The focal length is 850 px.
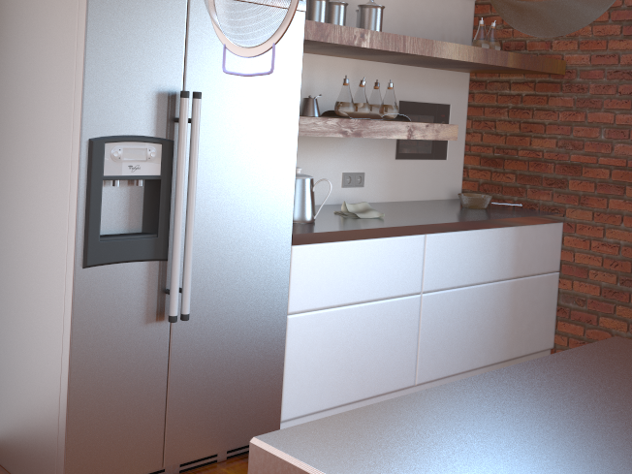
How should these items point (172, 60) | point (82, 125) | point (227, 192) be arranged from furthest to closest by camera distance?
point (227, 192) > point (172, 60) > point (82, 125)

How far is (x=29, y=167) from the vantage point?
9.71 feet

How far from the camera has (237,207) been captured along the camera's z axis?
314 cm

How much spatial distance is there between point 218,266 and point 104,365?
53cm

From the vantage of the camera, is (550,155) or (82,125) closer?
(82,125)

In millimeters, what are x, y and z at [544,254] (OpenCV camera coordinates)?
(1233, 92, 4610)

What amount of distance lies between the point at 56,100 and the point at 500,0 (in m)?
2.02

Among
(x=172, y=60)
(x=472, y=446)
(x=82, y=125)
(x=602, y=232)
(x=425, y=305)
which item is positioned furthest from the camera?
(x=602, y=232)

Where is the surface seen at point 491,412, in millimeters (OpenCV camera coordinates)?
(280, 277, 1382)

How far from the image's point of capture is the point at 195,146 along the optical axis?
2.91 m

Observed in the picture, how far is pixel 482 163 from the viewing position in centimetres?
508

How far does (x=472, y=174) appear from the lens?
16.9 feet

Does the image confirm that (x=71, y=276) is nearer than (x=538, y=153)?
Yes

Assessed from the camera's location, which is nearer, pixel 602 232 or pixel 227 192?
pixel 227 192

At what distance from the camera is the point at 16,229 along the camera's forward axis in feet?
10.0

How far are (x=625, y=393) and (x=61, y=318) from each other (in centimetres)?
189

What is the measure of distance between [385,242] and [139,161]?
1.30 m

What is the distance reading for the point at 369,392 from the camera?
381cm

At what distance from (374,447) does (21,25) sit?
2.32 m

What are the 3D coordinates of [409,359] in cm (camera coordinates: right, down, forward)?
(43, 55, 396)

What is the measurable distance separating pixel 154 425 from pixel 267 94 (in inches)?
48.9

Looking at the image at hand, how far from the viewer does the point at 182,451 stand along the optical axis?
316cm

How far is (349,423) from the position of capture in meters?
1.30
